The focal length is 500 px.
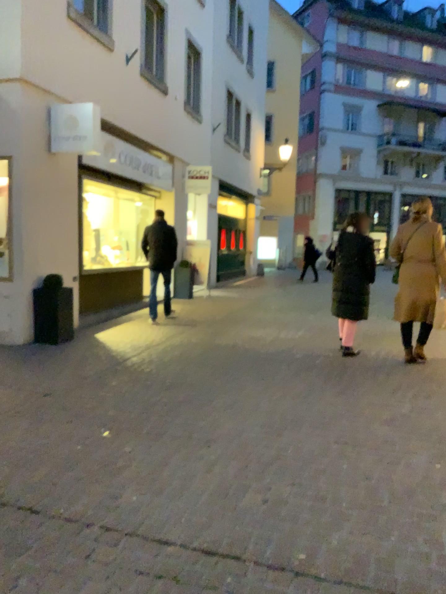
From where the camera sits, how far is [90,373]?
493 cm

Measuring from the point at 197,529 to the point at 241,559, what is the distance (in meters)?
0.30

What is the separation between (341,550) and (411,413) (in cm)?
179

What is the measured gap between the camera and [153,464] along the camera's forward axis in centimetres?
288

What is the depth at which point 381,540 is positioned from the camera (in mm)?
2068

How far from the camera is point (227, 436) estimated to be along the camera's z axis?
10.7 feet

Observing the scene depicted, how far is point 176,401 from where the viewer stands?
402cm

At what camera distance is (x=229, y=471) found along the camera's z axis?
2768 millimetres

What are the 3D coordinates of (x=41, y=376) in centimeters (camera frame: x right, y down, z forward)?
(-178, 84, 489)

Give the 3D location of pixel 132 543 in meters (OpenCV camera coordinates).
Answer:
(-0.39, 1.09, 2.13)

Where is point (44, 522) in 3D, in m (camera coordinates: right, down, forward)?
(-0.83, 1.08, 2.31)

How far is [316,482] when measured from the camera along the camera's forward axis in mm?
2586

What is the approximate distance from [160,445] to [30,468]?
77 cm

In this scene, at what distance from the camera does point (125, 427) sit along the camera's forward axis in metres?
3.48

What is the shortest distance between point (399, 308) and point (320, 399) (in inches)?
56.5

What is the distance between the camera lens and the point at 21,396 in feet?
14.0
